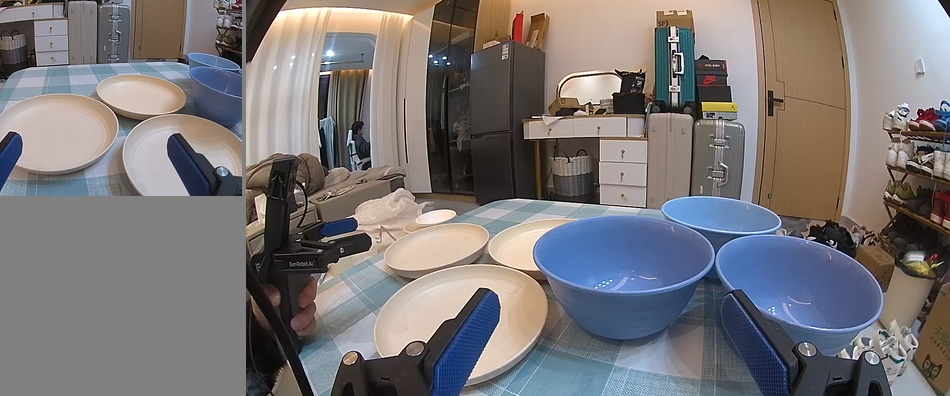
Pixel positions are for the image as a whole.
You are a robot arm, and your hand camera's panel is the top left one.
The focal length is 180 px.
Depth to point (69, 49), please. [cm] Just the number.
204.5
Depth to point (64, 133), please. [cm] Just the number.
31.4
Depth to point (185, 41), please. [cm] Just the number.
310.4
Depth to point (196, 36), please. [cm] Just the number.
282.2
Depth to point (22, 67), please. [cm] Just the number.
195.4
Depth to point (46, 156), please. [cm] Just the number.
25.5
